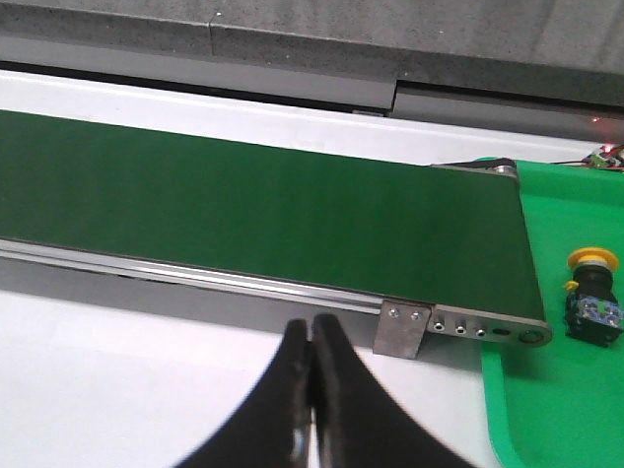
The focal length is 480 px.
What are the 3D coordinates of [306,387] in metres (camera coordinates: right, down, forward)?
(-0.001, 0.027, 0.085)

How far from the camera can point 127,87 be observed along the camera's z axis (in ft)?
2.04

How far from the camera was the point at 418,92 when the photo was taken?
58.4 cm

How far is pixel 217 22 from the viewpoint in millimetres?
547

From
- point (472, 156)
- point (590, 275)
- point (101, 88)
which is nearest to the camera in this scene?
point (590, 275)

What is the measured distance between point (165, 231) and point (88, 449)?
0.16 m

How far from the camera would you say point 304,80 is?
1.928 ft

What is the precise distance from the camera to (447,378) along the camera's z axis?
0.38 metres

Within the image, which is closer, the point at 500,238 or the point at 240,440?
the point at 240,440

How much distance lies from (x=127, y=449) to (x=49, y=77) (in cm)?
50.6

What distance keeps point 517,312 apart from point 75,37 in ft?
1.86

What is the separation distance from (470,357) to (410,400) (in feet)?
0.21

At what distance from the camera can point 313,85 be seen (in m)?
0.59

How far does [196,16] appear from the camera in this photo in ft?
1.82

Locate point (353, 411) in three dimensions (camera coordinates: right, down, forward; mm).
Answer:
(6, 27, 75)

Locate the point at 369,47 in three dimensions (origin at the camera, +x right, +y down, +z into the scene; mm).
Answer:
(63, -205, 532)

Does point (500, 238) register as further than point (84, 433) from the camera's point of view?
Yes

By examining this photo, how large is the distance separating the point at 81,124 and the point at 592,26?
58.8cm

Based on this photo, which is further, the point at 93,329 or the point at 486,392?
the point at 93,329

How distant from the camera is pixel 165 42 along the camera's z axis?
564mm

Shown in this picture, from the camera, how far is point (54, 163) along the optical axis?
412mm

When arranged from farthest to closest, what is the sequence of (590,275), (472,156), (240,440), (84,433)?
(472,156)
(590,275)
(84,433)
(240,440)

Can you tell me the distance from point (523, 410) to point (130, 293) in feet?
1.06
